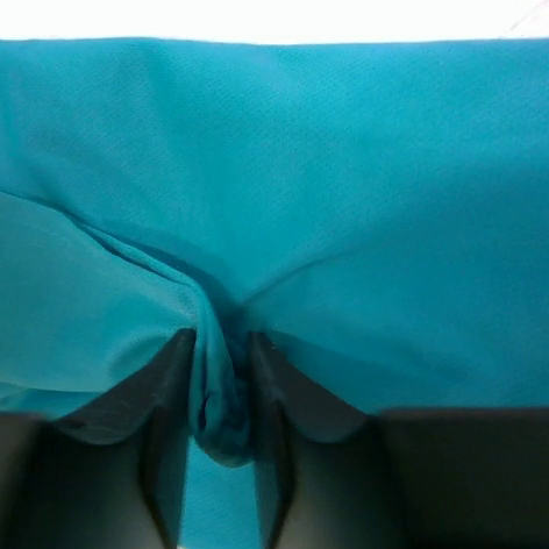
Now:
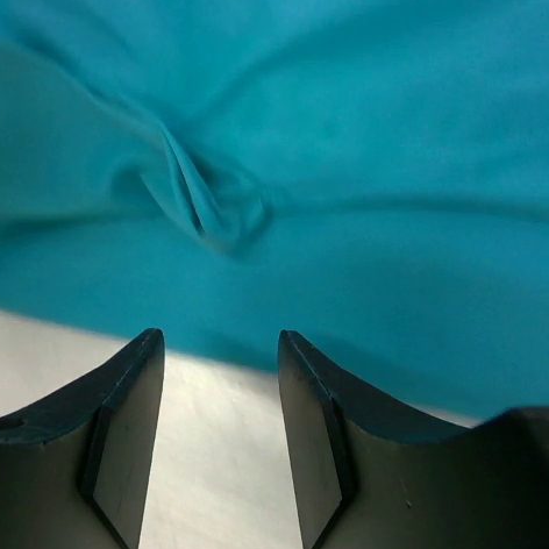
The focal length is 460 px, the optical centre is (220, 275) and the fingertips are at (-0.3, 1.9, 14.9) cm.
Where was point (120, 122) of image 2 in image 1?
[142, 289]
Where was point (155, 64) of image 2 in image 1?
[185, 229]
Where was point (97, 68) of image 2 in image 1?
[114, 224]
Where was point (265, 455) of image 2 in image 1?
out of view
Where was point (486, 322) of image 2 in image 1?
out of view
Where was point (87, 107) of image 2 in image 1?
[100, 267]
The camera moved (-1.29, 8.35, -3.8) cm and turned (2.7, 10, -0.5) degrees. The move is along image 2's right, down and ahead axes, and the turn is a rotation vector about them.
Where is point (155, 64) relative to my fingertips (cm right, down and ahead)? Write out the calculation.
Same point in image 1: (185, 229)
Lens distortion: small
Corrected for the turn = (185, 229) rotated by (-2.7, -10, 0.5) degrees = (103, 249)
Disparity in y = 249 - 64 = 185 px
Pixels from centre = 249 - 275 = -26 px
Depth = (focal length * move down - pixels from centre * move ahead) / disparity = (460 * 8.35 - (-26) * (-3.8)) / 185 = (3841 - 98.8) / 185 = 3742.2 / 185 = 20.2 cm
Right of the camera = (x - centre x) * depth / focal length = (155 - 220) * 20.2 / 460 = -2.9 cm
Down from the camera = (y - centre y) * depth / focal length = (64 - 275) * 20.2 / 460 = -9.3 cm
Offset = (right, down, depth) - fingertips = (-2.9, -9.3, 20.2) - (-0.3, 1.9, 14.9) = (-2.6, -11.2, 5.3) cm
Is that point where the fingertips would close? no
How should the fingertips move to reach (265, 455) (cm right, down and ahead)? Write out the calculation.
Same point in image 1: out of view, so can't triangulate
Depth ≈ 19.7 cm
Right of the camera = (x - centre x) * depth / focal length = (265 - 220) * 19.7 / 460 = 1.9 cm
Down from the camera = (y - centre y) * depth / focal length = (455 - 275) * 19.7 / 460 = 7.7 cm
Offset = (right, down, depth) - fingertips = (1.9, 7.7, 19.7) - (-0.3, 1.9, 14.9) = (2.2, 5.8, 4.8) cm
Is that point where the fingertips would close? no
